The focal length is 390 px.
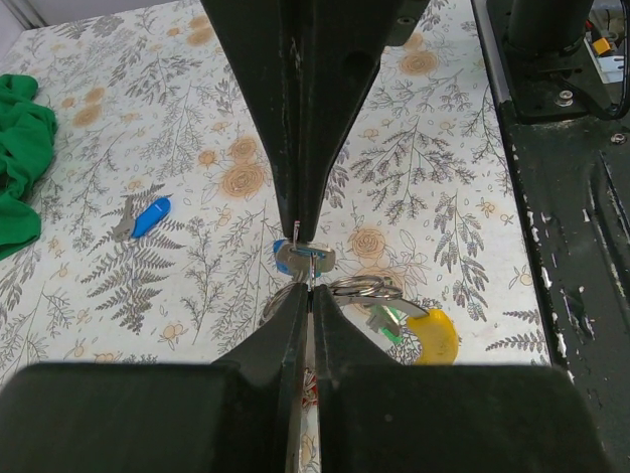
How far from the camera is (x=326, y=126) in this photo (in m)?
0.113

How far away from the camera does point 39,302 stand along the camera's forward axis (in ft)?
1.149

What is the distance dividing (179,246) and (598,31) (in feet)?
1.476

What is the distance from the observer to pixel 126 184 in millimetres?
407

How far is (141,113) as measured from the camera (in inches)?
18.42

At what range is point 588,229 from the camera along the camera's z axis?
0.274 meters

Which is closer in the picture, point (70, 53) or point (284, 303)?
point (284, 303)

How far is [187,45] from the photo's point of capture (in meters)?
0.526

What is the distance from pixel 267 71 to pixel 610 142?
318mm

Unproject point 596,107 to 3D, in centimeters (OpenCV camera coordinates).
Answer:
(23.0, -10.6, 31.5)

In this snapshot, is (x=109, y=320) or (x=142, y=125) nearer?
(x=109, y=320)

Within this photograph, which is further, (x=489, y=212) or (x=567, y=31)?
(x=567, y=31)

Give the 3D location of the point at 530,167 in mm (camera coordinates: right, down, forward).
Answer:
(173, -55, 310)

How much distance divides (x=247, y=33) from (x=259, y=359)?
0.074 metres

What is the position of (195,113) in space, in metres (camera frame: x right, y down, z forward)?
(-0.135, -0.140, 0.445)

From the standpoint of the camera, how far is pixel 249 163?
384mm

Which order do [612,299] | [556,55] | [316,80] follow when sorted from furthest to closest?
[556,55] → [612,299] → [316,80]

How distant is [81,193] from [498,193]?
0.408 metres

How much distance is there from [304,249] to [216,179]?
25.0 cm

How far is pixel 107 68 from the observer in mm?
542

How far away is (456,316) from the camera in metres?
0.264

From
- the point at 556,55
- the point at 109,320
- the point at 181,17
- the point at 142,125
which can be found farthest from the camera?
the point at 181,17

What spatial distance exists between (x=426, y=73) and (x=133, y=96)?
0.354m
